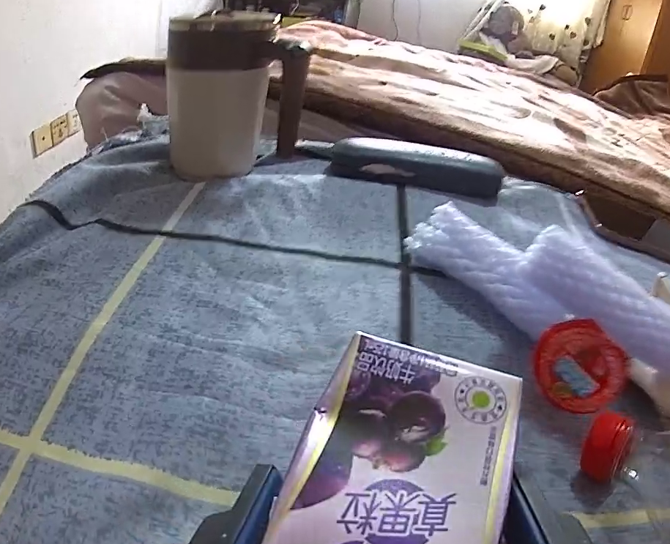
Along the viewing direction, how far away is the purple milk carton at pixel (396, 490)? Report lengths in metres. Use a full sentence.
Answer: Seen from the camera, the purple milk carton at pixel (396, 490) lies at a depth of 0.091 metres.
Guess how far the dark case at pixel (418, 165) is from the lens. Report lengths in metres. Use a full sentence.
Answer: Along the camera's viewing axis, the dark case at pixel (418, 165) is 0.366 metres out.
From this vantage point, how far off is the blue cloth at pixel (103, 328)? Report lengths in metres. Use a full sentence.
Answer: Relative to the camera, the blue cloth at pixel (103, 328) sits at a depth of 0.205 metres.
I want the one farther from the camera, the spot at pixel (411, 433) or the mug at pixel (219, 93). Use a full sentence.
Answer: For the spot at pixel (411, 433) versus the mug at pixel (219, 93), the deeper object is the mug at pixel (219, 93).
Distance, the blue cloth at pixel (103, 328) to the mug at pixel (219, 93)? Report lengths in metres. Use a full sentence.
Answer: The Euclidean distance from the blue cloth at pixel (103, 328) to the mug at pixel (219, 93) measures 0.190 metres.
